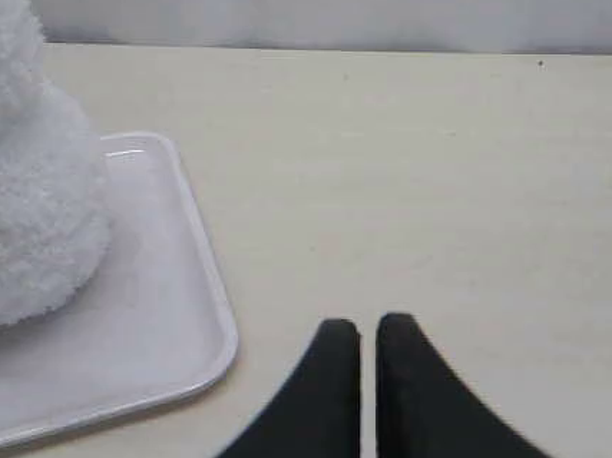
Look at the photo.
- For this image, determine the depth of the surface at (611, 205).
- 18.4 inches
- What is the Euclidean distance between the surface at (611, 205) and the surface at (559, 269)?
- 3.4 inches
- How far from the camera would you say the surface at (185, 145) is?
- 21.4 inches
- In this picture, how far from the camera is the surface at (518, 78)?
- 24.8 inches
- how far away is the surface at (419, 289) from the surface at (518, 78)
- 12.2 inches
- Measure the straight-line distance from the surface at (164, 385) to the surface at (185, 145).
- 9.4 inches
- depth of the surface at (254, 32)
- 27.1 inches
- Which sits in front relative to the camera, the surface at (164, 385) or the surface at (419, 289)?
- The surface at (164, 385)
